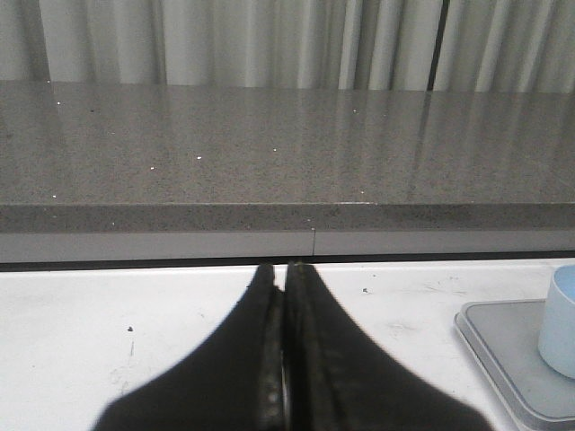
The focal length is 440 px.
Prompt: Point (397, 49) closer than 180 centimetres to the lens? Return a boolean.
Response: true

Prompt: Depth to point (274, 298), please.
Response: 10.3 centimetres

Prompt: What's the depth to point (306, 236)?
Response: 58.3 centimetres

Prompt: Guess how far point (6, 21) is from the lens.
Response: 100.9 centimetres

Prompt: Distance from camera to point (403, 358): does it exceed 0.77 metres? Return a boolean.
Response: false

